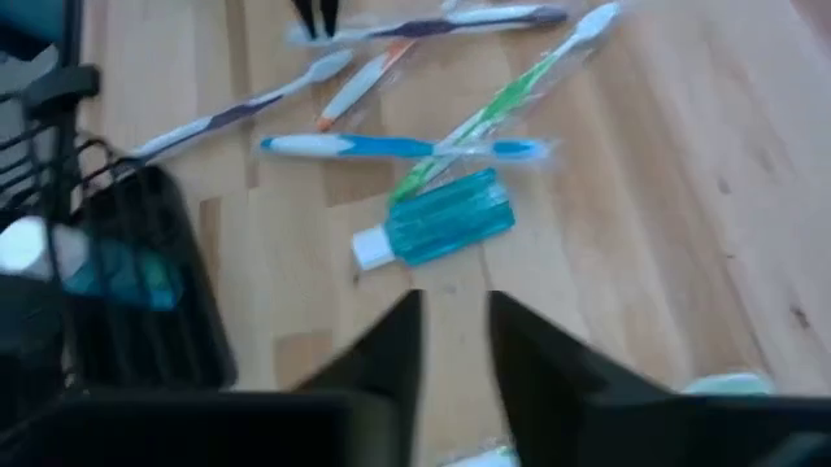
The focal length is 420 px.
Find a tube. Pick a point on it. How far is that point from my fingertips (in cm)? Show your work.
Where the fingertips would meet: pixel (456, 306), depth ≈ 10.9 cm
Tube: pixel (435, 222), depth ≈ 23.4 cm
Ahead = object depth - fingertip depth = 23.4 - 10.9 = 12.5 cm
Right of the fingertips ≈ 0.0 cm
Down from the fingertips ≈ -2.5 cm
Total distance = √(ahead² + right² + down²) = √(12.5² + 0.0² + (-2.5)²) = 12.7 cm
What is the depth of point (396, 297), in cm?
24.5
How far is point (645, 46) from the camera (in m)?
0.27
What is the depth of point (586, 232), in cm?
23.9
